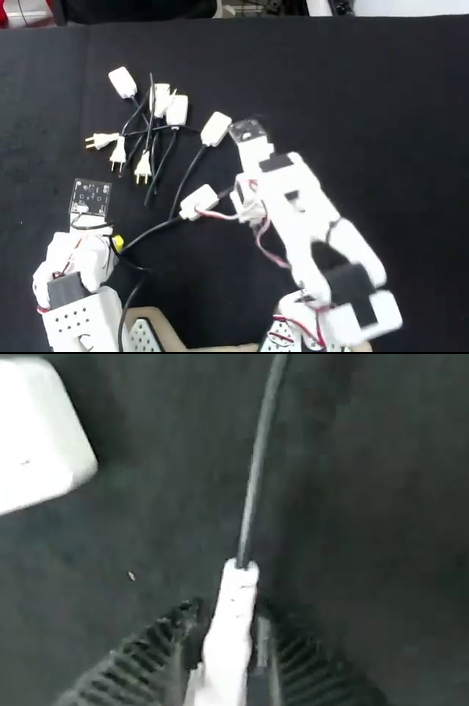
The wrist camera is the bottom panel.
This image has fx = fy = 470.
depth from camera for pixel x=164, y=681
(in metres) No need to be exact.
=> 0.10 m.
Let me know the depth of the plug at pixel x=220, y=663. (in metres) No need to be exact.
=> 0.12 m.
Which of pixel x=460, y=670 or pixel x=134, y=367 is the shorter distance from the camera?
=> Pixel x=134, y=367.
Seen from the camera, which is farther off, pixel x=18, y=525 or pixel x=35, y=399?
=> Pixel x=18, y=525.
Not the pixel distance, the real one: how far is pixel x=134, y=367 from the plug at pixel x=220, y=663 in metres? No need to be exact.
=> 0.08 m.
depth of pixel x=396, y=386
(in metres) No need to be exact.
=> 0.11 m.
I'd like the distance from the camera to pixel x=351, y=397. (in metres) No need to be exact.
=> 0.12 m.
